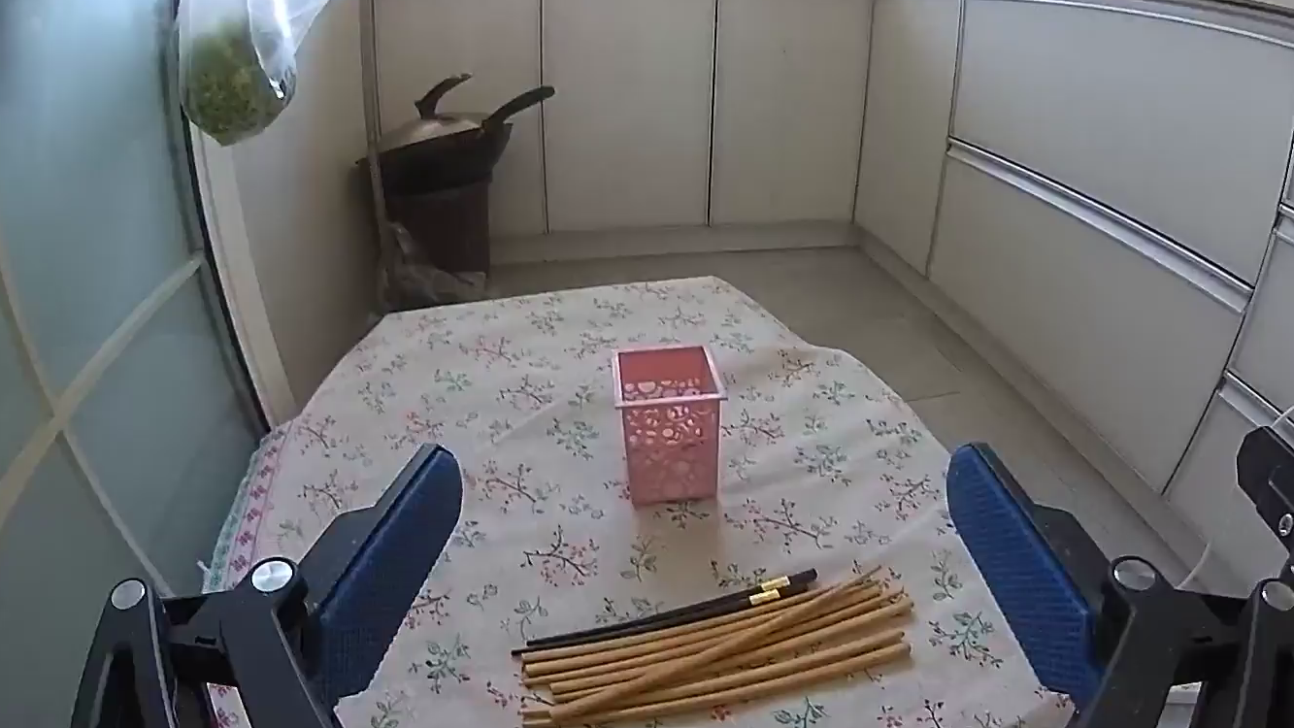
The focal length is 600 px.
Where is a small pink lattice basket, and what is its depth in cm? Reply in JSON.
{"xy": [678, 453], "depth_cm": 42.3}
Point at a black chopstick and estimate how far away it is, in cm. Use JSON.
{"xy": [791, 584], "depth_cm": 36.7}
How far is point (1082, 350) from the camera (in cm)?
80.7
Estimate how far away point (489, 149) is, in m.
1.073
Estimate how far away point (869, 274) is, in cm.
151.3
